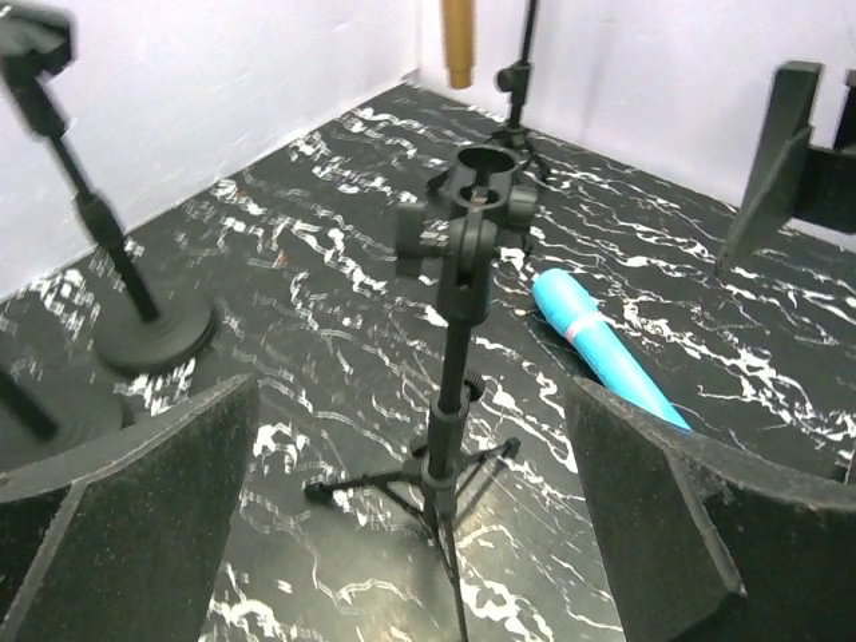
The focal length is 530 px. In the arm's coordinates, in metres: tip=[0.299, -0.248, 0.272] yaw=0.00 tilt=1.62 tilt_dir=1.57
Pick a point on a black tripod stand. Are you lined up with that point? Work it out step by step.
Black tripod stand: at (435, 467)
Spot straight below the gripper: (400, 621)
Offset right in the image ≈ 0.017 m
Offset up in the image ≈ 0.052 m
Image right, in the arm's axes = (cos(yaw), sin(yaw)) = (cos(0.00), sin(0.00)) = (1.000, 0.000)
Image up, in the arm's axes = (-sin(yaw), cos(yaw)) = (0.000, 1.000)
Move = offset right * image right + offset up * image up = 0.017 * (1.000, 0.000) + 0.052 * (0.000, 1.000) = (0.017, 0.052) m
New position = tip + move = (0.299, -0.248) + (0.017, 0.052) = (0.316, -0.196) m
Length of the move = sqrt(0.017^2 + 0.052^2) = 0.055 m
Lined up (within 0.02 m)? 0.055 >= 0.02, so no
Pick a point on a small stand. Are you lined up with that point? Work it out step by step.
Small stand: at (153, 333)
Spot straight below the gripper: (400, 621)
Offset right in the image ≈ -0.226 m
Offset up in the image ≈ 0.224 m
Image right, in the arm's axes = (cos(yaw), sin(yaw)) = (cos(0.00), sin(0.00)) = (1.000, 0.000)
Image up, in the arm's axes = (-sin(yaw), cos(yaw)) = (0.000, 1.000)
Move = offset right * image right + offset up * image up = -0.226 * (1.000, 0.000) + 0.224 * (0.000, 1.000) = (-0.226, 0.224) m
New position = tip + move = (0.299, -0.248) + (-0.226, 0.224) = (0.073, -0.024) m
Length of the move = sqrt((-0.226)^2 + 0.224^2) = 0.318 m
Lined up (within 0.02 m)? 0.318 >= 0.02, so no
